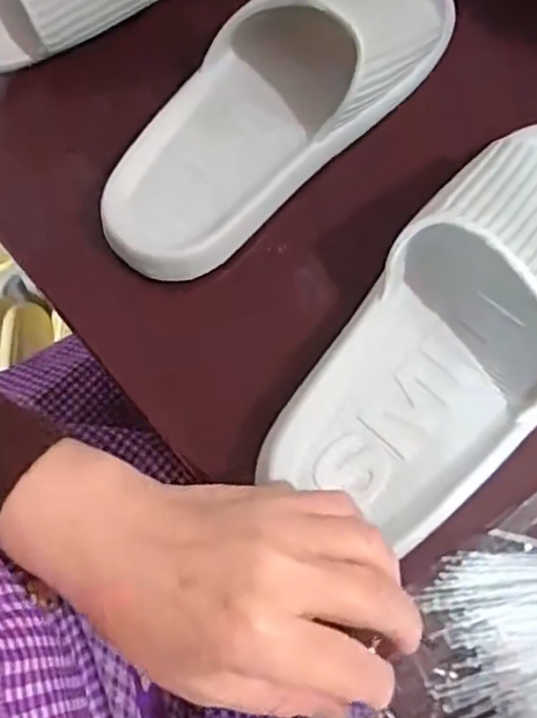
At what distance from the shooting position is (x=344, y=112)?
0.358 metres

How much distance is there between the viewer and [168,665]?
0.829ft

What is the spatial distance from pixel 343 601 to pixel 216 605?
48mm

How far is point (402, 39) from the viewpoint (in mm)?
350

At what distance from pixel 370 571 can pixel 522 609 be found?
9.6cm

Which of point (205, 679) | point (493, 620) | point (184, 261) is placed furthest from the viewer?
point (184, 261)

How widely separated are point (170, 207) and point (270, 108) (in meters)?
0.088

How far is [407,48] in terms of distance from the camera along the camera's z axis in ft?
1.186

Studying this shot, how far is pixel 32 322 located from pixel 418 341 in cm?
76.8

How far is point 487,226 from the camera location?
301 millimetres

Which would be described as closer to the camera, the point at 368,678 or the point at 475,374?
the point at 368,678

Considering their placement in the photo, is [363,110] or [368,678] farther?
[363,110]

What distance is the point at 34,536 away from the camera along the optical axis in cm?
26.0

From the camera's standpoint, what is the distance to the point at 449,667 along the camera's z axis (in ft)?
1.055

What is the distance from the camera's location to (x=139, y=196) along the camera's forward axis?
0.360 m

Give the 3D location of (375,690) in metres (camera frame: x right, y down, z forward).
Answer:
(0.038, 0.118, 0.262)

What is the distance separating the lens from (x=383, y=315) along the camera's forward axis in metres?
0.346

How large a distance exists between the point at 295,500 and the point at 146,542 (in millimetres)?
62

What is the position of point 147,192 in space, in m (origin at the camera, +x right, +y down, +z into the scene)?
(-0.069, -0.095, 0.362)

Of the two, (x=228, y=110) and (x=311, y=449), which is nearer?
(x=311, y=449)

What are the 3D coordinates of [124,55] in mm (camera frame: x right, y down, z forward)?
(-98, -207, 421)

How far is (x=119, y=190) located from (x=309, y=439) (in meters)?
0.170

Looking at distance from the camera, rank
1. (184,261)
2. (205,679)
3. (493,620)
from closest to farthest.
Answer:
(205,679) → (493,620) → (184,261)
